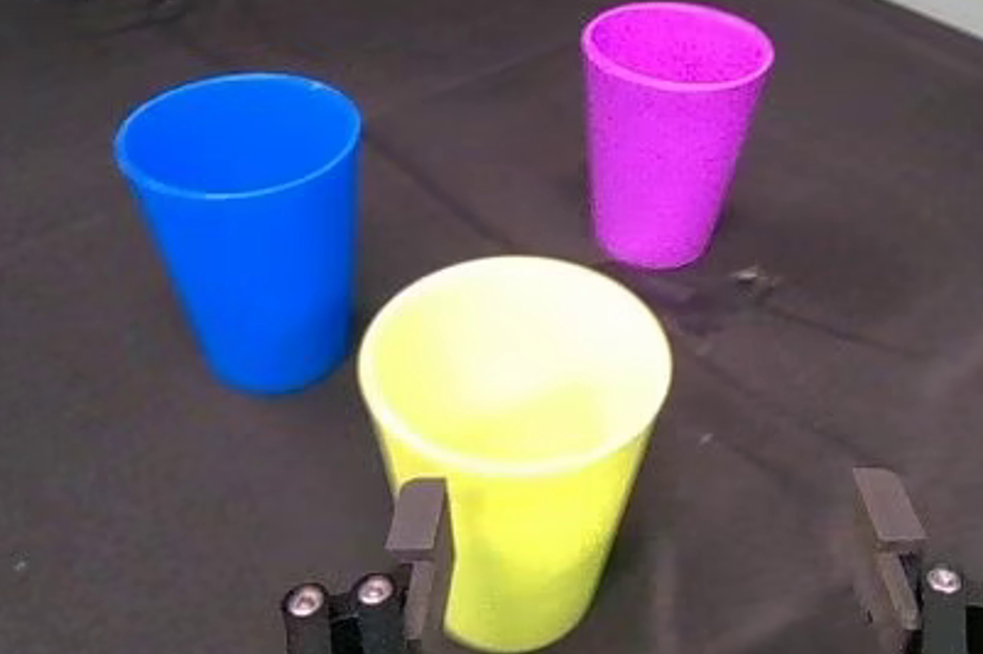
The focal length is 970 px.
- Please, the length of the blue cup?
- 9 cm
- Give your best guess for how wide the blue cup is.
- 5 cm
